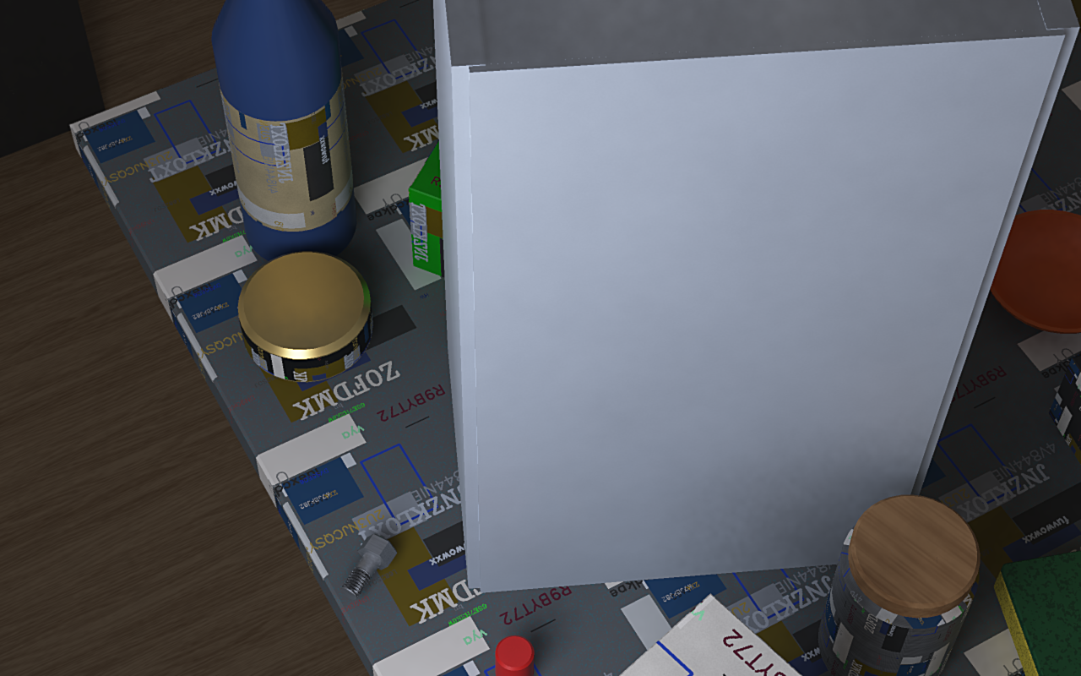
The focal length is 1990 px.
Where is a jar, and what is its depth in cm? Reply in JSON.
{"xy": [899, 590], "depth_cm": 106.8}
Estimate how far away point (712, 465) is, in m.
1.100
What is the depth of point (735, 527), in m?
1.162
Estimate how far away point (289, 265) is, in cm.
129.1
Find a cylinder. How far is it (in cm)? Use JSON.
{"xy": [514, 656], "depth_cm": 114.3}
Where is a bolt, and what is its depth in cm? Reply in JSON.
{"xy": [370, 562], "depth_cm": 119.3}
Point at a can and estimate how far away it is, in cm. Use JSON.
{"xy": [306, 316], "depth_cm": 126.9}
